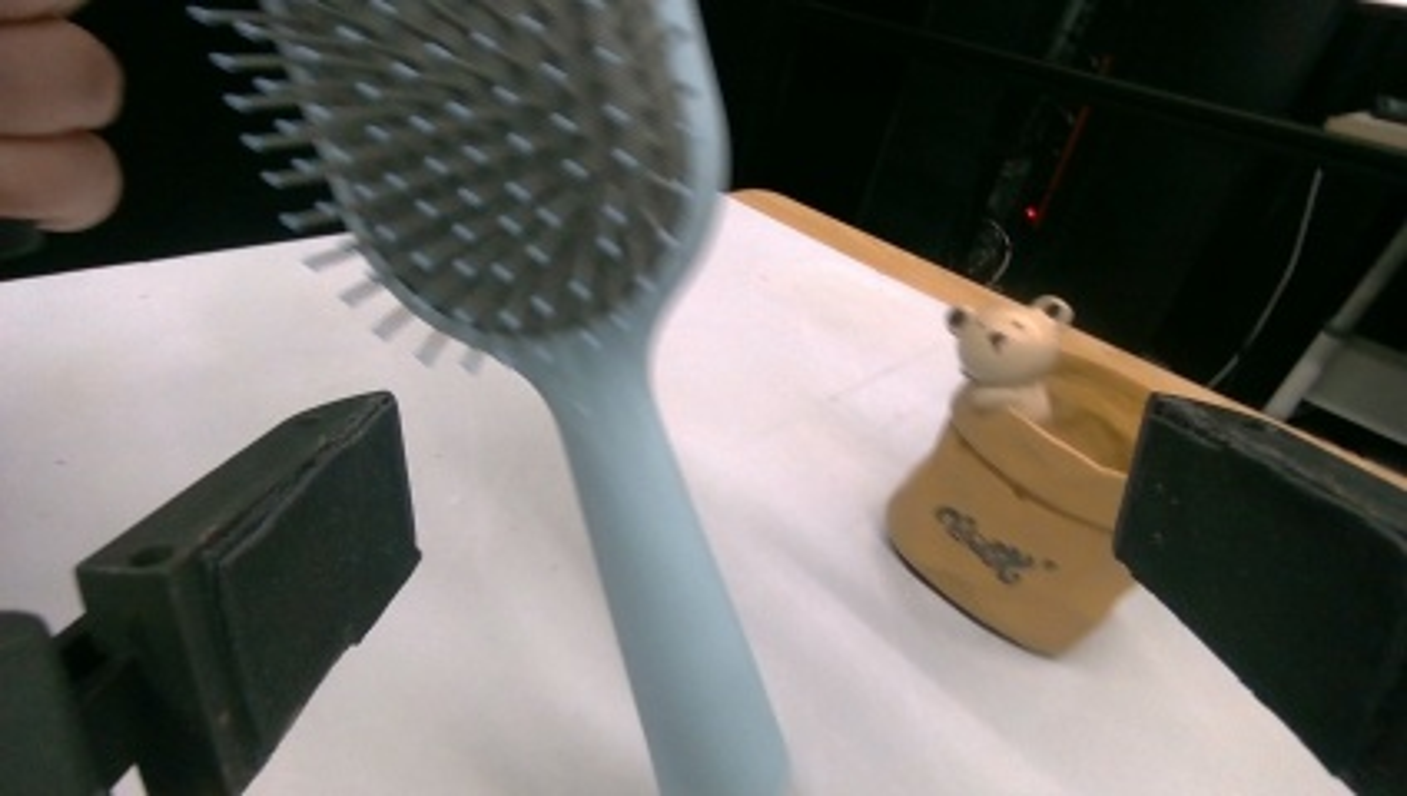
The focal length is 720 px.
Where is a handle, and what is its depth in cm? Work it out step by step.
Location: (691, 668)
Opposite edges: (607, 597), (716, 566)
Apparent size = sqrt((716 - 607)^2 + (597 - 566)^2) = 113 px
Actual size ≈ 2.3 cm
Distance = focal length * actual size / apparent size = 720 * 2.3 / 113 = 14.7 cm
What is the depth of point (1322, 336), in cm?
130.4
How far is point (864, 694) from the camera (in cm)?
21.6
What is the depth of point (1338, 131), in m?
0.955
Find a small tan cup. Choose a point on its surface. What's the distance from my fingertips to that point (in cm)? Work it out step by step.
Where the fingertips would meet: at (759, 439), depth ≈ 11.2 cm
Small tan cup: at (1003, 509), depth ≈ 22.0 cm
Forward = object depth - fingertip depth = 22.0 - 11.2 = 10.8 cm
Right of the fingertips ≈ 8.3 cm
Down from the fingertips ≈ 2.8 cm
Distance = sqrt(forward^2 + right^2 + down^2) = sqrt(10.8^2 + 8.3^2 + 2.8^2) = 13.9 cm
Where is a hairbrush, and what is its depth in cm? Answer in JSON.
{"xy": [506, 124], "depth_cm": 12.2}
